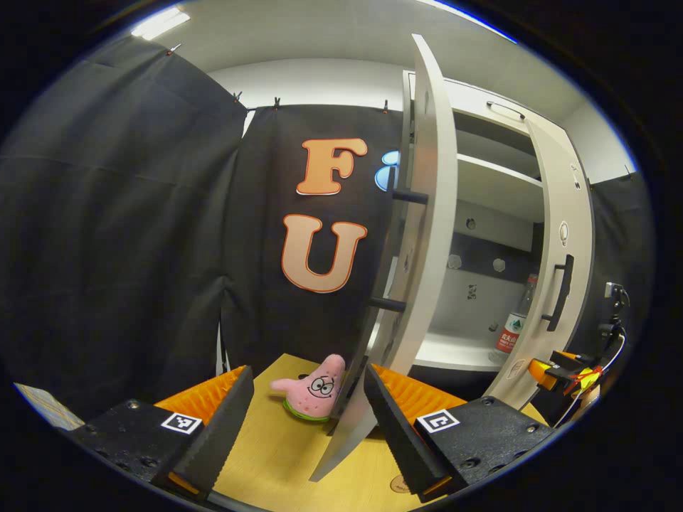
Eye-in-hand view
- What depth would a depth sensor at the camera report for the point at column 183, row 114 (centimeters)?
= 49.9
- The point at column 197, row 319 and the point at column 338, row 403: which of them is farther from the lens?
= point at column 197, row 319
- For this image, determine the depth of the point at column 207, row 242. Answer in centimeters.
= 71.7
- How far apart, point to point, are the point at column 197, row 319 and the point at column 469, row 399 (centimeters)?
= 96.2
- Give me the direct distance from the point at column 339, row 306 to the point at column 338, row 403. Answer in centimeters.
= 44.9
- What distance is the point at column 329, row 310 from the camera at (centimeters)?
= 82.1
